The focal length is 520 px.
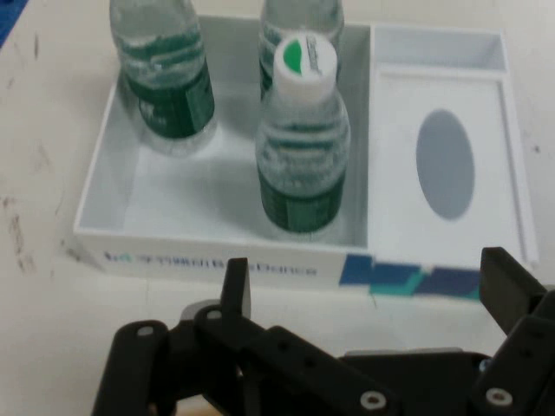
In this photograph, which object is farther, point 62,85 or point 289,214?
point 62,85

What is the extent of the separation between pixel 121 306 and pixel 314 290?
14.6 centimetres

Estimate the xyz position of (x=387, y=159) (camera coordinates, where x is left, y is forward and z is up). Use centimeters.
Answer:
(-7.7, 36.9, 3.3)

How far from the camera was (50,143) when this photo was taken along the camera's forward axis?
0.46m

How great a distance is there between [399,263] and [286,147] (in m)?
0.11

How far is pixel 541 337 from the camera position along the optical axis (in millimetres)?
111

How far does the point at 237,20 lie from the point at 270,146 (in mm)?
172

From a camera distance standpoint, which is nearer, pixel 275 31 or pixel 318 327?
pixel 275 31

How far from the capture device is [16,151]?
0.46 metres

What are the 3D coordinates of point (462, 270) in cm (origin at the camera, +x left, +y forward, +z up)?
(-11.8, 33.9, -4.1)

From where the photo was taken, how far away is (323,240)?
1.342ft

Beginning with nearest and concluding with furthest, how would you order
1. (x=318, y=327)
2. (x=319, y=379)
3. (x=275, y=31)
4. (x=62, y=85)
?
(x=319, y=379) → (x=275, y=31) → (x=318, y=327) → (x=62, y=85)

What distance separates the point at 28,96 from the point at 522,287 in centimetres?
46.3

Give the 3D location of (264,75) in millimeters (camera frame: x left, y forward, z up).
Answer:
(10, 382, 96)

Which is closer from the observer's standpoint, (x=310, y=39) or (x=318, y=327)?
(x=310, y=39)

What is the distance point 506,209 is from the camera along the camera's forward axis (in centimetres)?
35.1

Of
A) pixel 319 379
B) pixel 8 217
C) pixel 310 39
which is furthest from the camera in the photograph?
pixel 8 217

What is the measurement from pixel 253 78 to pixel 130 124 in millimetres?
124

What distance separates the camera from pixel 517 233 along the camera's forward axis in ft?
1.13

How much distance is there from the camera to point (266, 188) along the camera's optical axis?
0.34 meters

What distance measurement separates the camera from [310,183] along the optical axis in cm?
32.1

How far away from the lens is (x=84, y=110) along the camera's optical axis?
18.82 inches

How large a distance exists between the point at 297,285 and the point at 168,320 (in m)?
0.10
